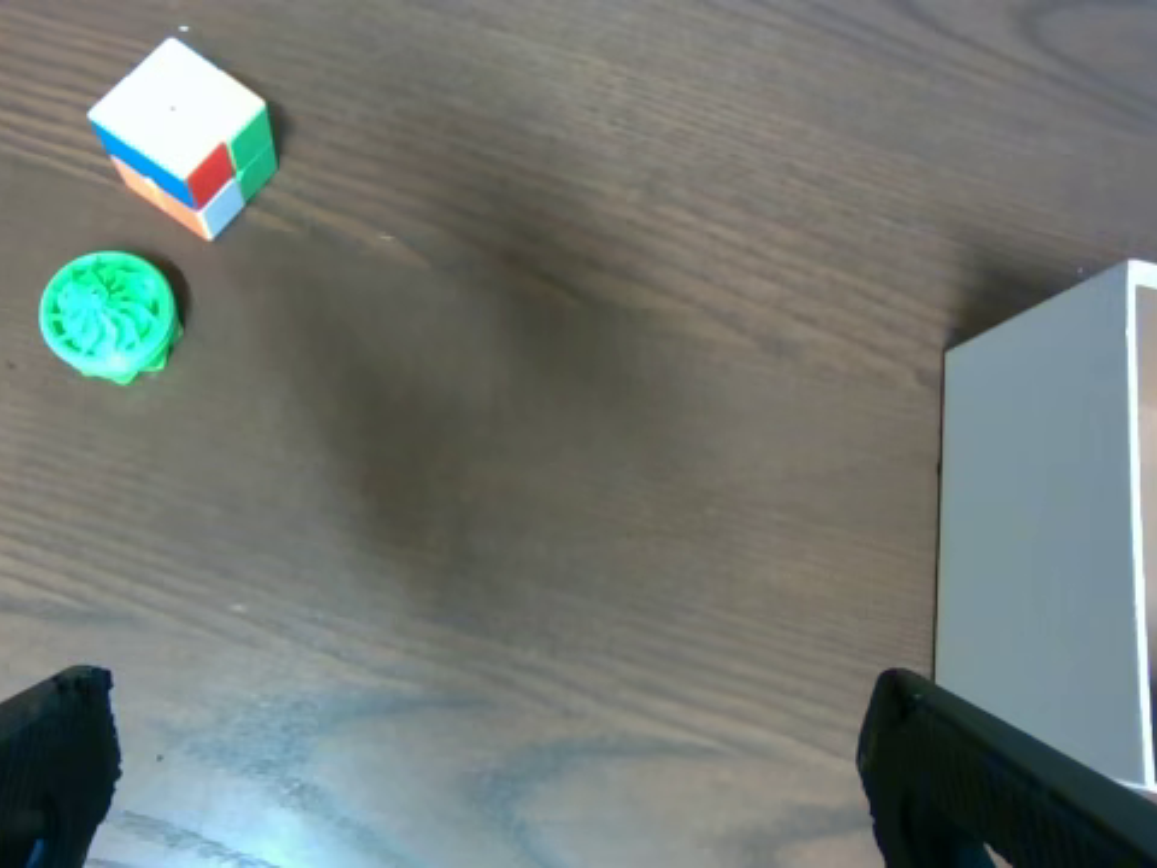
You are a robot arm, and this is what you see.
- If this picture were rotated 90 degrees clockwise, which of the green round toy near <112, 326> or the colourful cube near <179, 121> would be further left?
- The green round toy
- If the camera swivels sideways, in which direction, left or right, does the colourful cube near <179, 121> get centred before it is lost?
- Left
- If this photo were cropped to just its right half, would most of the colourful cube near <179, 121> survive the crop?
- No
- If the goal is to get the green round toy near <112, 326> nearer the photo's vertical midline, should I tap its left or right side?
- Left
